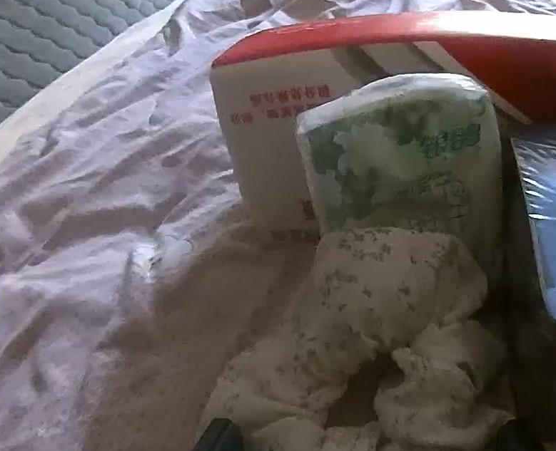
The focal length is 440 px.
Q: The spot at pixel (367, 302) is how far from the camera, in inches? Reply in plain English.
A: Along the camera's viewing axis, the spot at pixel (367, 302) is 4.4 in out.
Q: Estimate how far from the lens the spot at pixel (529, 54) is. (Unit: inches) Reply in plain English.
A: Measured from the camera, the spot at pixel (529, 54) is 4.6 in away.
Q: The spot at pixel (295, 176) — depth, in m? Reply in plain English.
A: The distance between the lens and the spot at pixel (295, 176) is 0.163 m.
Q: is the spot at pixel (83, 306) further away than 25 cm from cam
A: No
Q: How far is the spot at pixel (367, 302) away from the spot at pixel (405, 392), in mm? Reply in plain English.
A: The vector from the spot at pixel (367, 302) to the spot at pixel (405, 392) has a length of 25 mm.
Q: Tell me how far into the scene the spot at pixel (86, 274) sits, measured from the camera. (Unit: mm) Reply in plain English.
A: Measured from the camera, the spot at pixel (86, 274) is 201 mm away.
